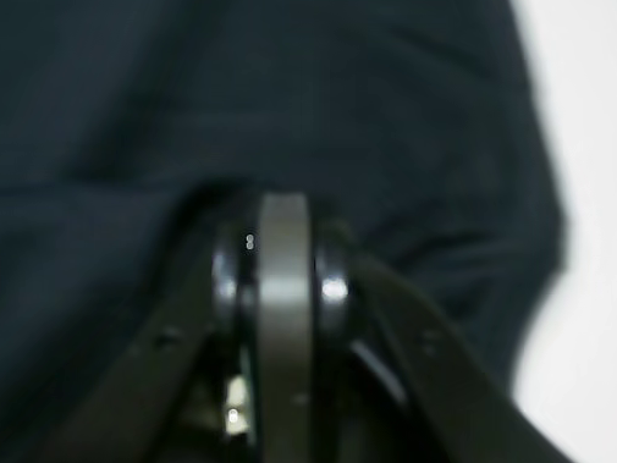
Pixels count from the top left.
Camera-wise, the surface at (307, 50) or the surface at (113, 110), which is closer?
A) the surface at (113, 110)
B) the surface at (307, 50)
A
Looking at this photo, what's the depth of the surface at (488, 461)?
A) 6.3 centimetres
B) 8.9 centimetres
A
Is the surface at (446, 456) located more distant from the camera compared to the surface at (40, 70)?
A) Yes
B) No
B
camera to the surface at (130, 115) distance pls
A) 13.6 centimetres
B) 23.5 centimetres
B
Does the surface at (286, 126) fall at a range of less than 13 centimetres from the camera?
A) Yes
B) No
B
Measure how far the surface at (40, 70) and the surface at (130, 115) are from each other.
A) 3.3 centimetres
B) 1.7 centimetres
A
